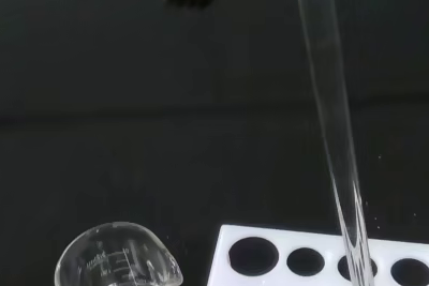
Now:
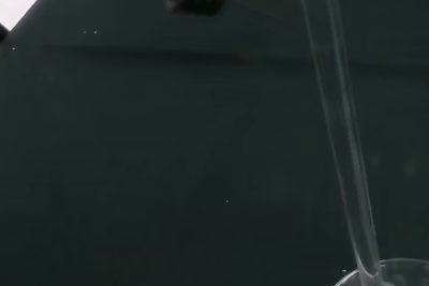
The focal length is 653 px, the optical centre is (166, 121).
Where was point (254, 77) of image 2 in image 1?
[27, 130]
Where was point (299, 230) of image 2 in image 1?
[66, 234]
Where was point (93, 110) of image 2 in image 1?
out of view
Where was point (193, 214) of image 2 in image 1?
out of view
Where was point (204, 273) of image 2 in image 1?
out of view
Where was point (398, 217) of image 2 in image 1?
[131, 211]
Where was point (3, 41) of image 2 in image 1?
out of view
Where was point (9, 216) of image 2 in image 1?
out of view
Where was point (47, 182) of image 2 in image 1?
out of view
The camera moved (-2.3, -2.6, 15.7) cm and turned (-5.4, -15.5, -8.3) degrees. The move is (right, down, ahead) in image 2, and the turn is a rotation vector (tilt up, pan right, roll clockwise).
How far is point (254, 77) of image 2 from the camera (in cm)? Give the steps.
Match in image 1: (27, 130)
Lens distortion: small
Without the rotation = (27, 130) rotated by (5.4, 15.5, 8.3) degrees = (210, 61)
Parallax in x = 210 - 254 = -44 px
Pixels from centre = 210 - 166 = 44 px
Depth = (focal length * move right - pixels from centre * move ahead) / parallax = (653 * (-2.3) - 44 * 15.7) / (-44) = (-1501.9 - 690.8) / (-44) = -2192.7 / (-44) = 49.8 cm
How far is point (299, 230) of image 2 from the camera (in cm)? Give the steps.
Match in image 1: (66, 234)
Lens distortion: small
Without the rotation = (66, 234) rotated by (5.4, 15.5, 8.3) degrees = (233, 168)
Parallax in x = 233 - 299 = -66 px
Pixels from centre = 233 - 166 = 67 px
Depth = (focal length * move right - pixels from centre * move ahead) / parallax = (653 * (-2.3) - 67 * 15.7) / (-66) = (-1501.9 - 1051.9) / (-66) = -2553.8 / (-66) = 38.7 cm
